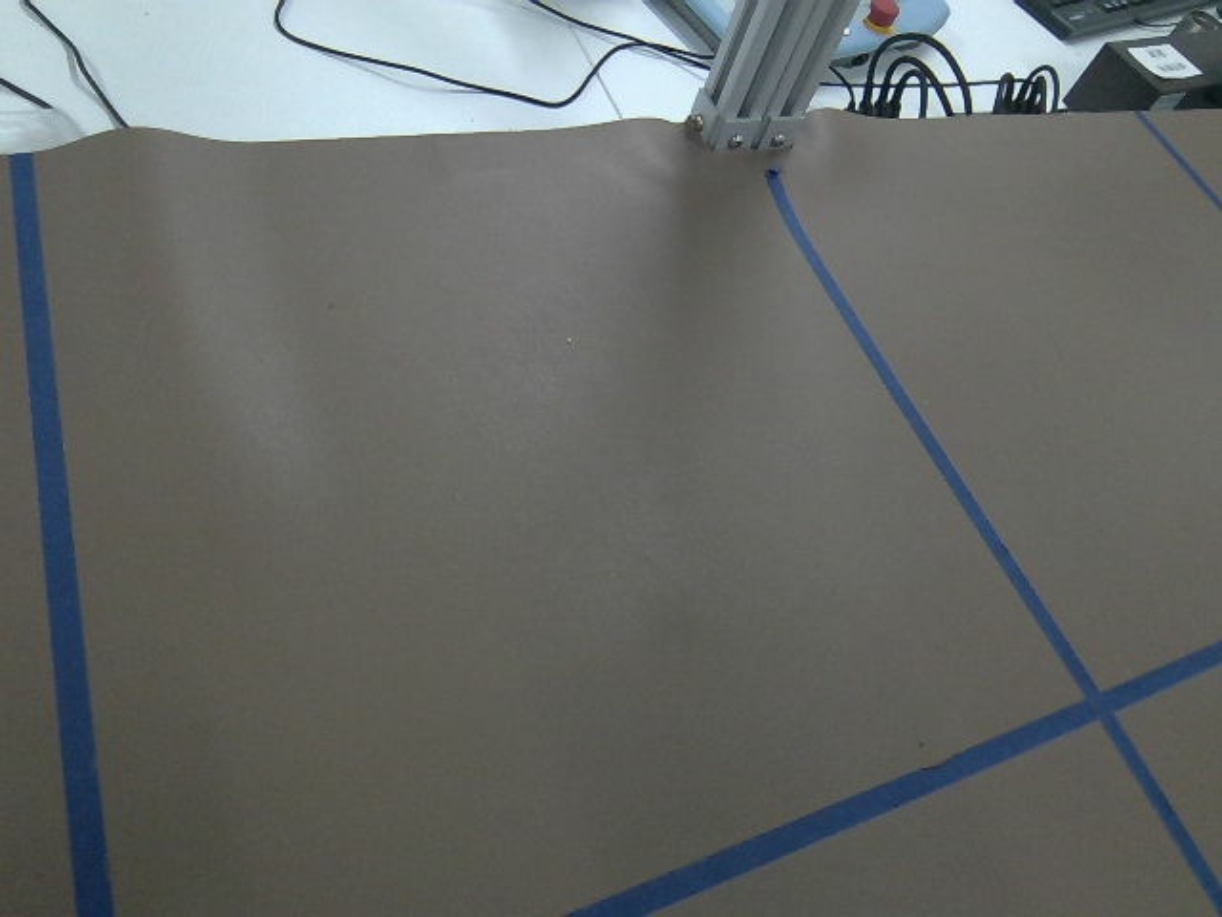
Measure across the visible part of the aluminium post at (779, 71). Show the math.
Real size ≈ 6.6 cm
Edge pixels: (720, 44), (816, 89)
Apparent size = √((816 − 720)² + (89 − 44)²) = 106 px
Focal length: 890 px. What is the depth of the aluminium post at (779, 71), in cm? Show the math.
Depth = focal length × real size ÷ apparent size = 890 × 6.6 ÷ 106 = 55.4 cm
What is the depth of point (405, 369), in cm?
40.9
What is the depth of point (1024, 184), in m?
0.63
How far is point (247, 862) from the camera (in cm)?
28.9
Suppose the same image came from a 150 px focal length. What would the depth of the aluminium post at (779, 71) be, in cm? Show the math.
Depth = focal length × real size ÷ apparent size = 150 × 6.6 ÷ 106 = 9.3 cm
